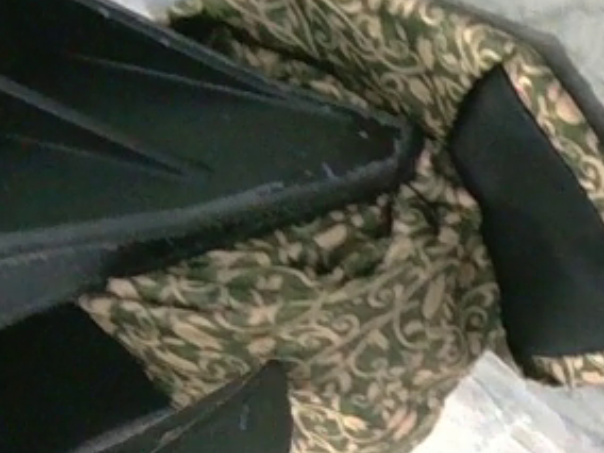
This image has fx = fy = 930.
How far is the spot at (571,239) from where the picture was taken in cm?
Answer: 15.0 cm
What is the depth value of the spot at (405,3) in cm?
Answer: 15.5 cm
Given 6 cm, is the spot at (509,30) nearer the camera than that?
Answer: no
